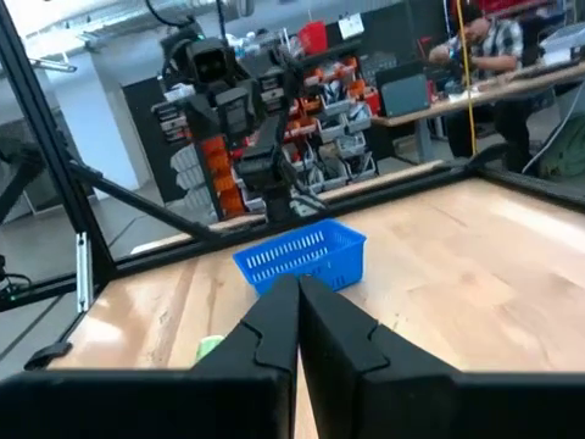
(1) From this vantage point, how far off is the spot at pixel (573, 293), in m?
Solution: 0.389 metres.
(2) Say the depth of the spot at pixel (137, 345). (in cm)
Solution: 49.0 centimetres.
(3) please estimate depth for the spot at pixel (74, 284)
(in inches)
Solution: 29.3 inches.
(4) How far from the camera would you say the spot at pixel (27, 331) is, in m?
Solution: 2.675 metres.
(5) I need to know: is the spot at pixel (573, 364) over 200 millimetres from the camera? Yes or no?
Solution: Yes.
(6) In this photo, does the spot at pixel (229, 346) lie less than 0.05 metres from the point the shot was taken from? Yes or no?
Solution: No.
